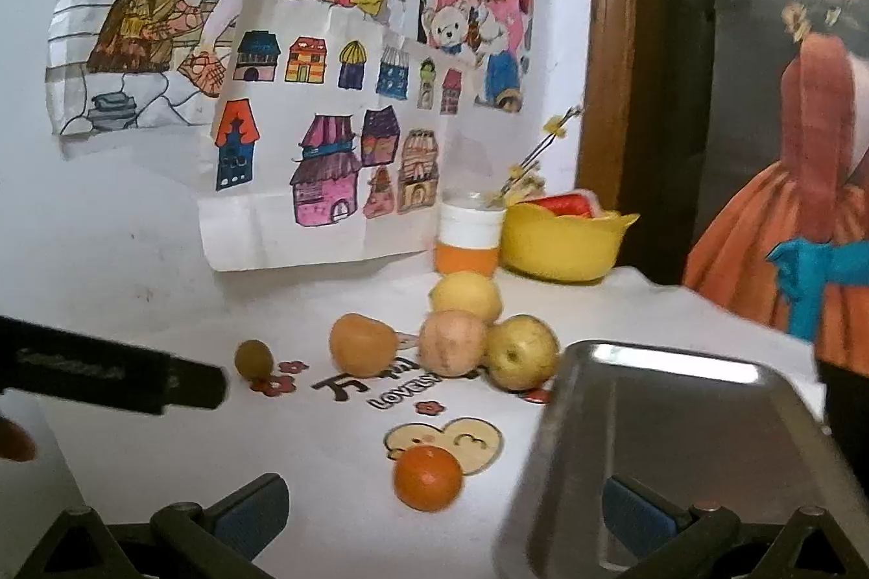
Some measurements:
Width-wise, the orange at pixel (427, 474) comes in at 0.03 metres.
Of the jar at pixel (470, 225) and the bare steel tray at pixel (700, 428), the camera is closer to the bare steel tray.
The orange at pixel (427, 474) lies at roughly 0.22 metres from the camera.
